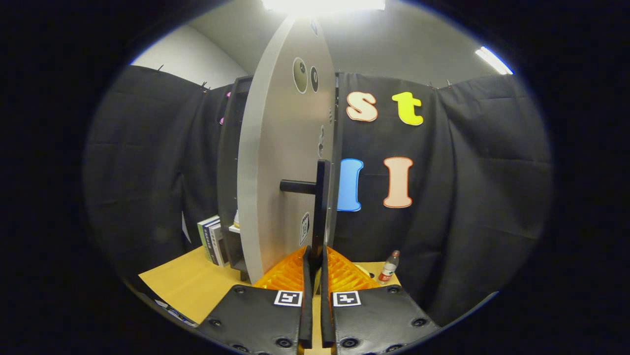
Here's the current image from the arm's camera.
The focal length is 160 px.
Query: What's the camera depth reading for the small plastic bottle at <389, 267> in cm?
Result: Approximately 45.8 cm
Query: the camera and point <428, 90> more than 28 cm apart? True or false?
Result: True
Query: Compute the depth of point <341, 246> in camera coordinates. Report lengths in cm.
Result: Approximately 70.2 cm
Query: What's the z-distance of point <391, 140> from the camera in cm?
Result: Approximately 65.9 cm
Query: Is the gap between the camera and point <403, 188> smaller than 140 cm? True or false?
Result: True
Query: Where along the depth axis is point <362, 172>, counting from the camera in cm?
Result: Approximately 67.5 cm
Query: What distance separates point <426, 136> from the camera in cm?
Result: Approximately 63.9 cm
